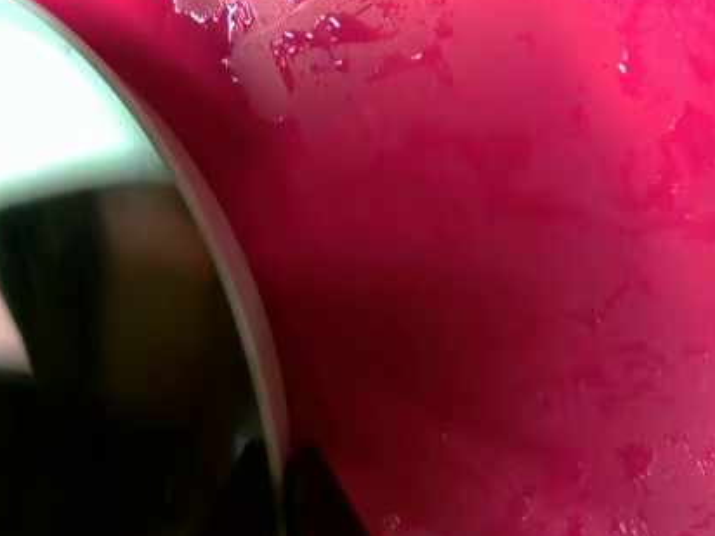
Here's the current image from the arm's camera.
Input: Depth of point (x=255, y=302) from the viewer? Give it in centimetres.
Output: About 9.9 cm
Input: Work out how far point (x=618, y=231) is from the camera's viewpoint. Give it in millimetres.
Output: About 81 mm
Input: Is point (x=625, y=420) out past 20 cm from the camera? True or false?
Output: False
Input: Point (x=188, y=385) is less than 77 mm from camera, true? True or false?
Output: False
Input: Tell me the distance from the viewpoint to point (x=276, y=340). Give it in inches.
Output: About 4.0 in
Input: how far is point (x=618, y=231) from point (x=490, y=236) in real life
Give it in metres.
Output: About 0.016 m
